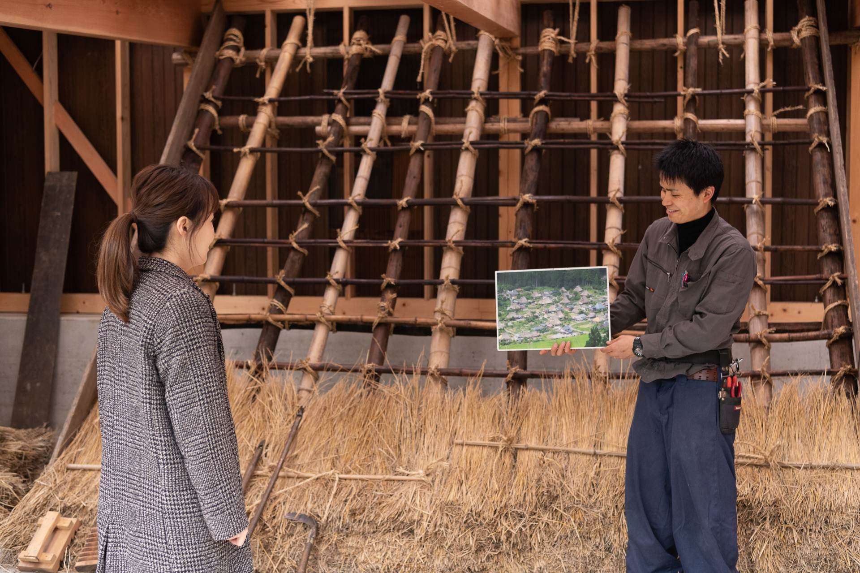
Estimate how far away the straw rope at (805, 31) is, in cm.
400.4
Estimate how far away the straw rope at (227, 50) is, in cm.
448.8
